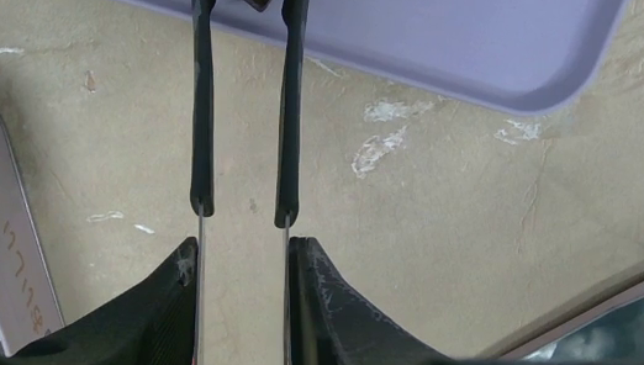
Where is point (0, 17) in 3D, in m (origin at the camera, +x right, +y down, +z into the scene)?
(-0.134, -0.068, 0.207)

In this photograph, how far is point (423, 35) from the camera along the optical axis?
0.24 metres

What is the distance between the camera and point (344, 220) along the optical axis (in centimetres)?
27.1

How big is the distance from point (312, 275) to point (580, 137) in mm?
218

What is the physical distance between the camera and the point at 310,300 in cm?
10.3

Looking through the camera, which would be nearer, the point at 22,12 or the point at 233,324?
the point at 22,12

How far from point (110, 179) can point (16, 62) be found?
0.211 feet

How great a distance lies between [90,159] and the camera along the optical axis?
0.770 ft

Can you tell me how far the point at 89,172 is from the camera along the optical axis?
236 mm

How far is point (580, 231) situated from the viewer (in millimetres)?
302

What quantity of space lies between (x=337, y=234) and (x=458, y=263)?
0.231 feet

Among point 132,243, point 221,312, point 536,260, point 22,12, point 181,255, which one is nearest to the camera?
point 181,255

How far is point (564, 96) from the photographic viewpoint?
0.847ft

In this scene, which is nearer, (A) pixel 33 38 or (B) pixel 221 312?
(A) pixel 33 38

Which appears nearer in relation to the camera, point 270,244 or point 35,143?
point 35,143

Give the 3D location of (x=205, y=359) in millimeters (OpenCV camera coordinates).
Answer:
(-63, 94, 282)

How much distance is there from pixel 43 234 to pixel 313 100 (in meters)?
0.14

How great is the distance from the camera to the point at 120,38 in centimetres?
22.0

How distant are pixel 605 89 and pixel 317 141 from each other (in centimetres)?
14.9

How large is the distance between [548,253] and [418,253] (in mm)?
75

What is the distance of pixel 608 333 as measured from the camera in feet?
1.06

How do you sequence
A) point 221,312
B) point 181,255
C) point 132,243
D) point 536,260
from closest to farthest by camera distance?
point 181,255
point 132,243
point 221,312
point 536,260

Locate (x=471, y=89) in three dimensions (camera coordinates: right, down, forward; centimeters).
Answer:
(7.1, -4.5, 25.7)
